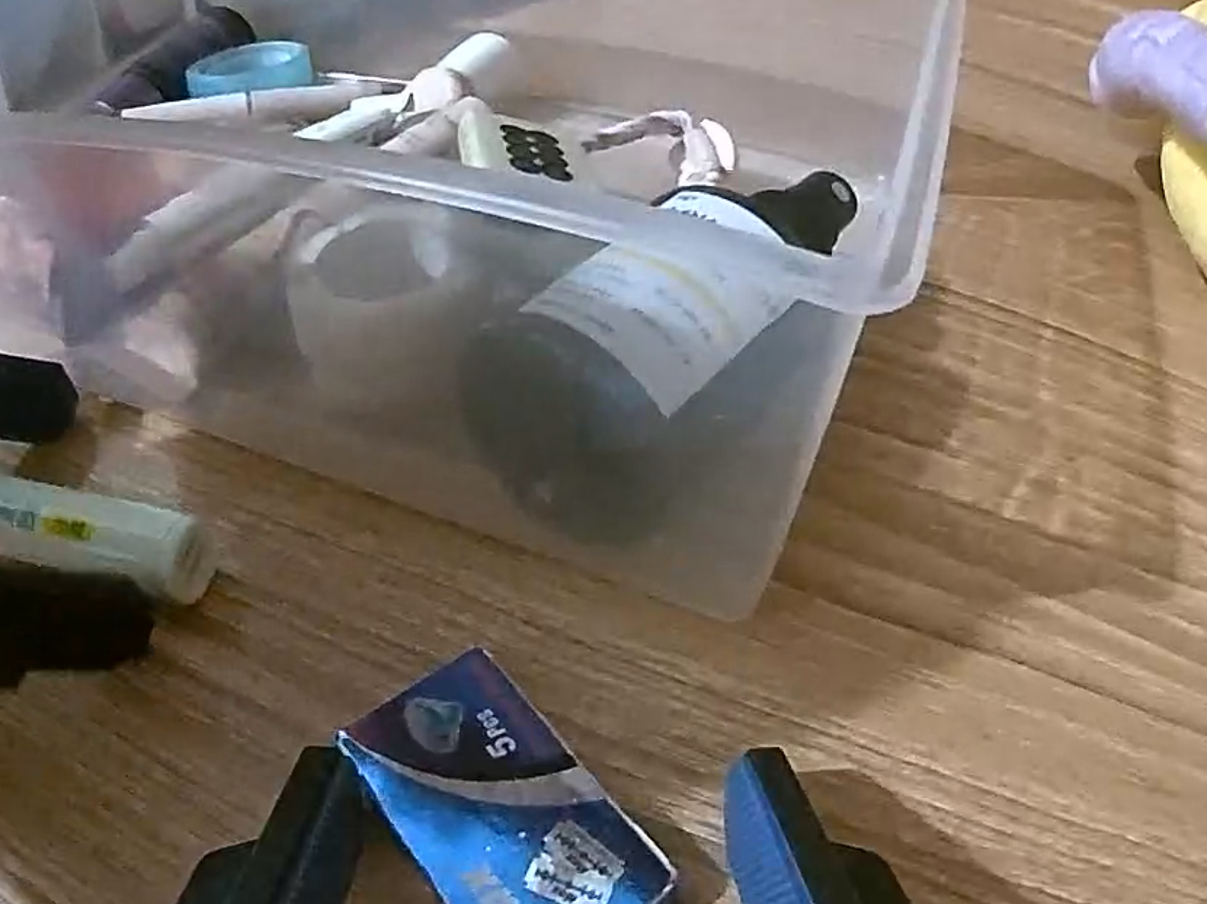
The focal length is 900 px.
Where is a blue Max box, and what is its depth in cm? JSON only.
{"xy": [516, 836], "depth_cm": 11.8}
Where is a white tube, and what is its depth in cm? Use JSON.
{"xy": [160, 548], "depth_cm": 14.1}
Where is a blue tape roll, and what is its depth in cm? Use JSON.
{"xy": [274, 63], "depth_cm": 24.2}
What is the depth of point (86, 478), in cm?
17.1
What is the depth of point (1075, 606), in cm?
14.2
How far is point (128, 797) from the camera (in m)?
0.13
